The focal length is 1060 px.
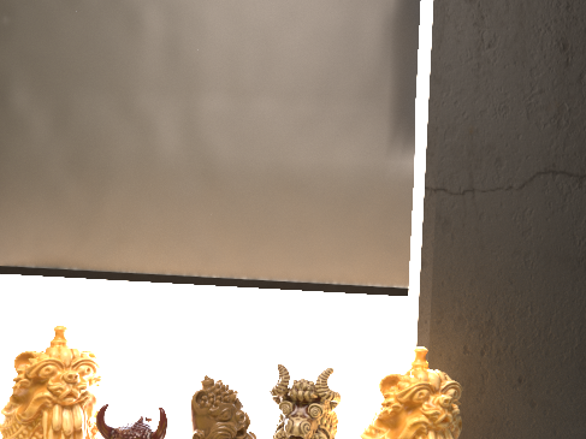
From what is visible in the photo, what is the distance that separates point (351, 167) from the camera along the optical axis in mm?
3701

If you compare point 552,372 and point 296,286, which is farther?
point 296,286

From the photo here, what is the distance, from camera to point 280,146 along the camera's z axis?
147 inches

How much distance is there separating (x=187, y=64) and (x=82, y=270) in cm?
82

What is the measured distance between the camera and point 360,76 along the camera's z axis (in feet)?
12.2

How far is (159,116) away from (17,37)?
0.60 meters

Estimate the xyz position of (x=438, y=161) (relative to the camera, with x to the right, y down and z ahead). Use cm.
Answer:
(47, -19, 344)

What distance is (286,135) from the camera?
12.3 feet

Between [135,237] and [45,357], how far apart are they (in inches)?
30.7

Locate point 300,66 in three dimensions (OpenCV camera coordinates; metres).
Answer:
(0.03, -0.54, 3.75)

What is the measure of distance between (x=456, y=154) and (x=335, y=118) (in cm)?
50

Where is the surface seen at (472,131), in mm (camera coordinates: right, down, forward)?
(584, -286, 3433)

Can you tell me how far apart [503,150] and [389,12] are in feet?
2.23

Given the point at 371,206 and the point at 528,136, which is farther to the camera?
the point at 371,206

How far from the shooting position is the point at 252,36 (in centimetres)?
379

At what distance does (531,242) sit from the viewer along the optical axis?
3.39m

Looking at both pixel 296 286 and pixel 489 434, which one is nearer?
pixel 489 434

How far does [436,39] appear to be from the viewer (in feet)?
12.1

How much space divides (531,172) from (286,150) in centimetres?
87

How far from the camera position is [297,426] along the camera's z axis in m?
3.01

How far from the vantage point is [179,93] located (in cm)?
382
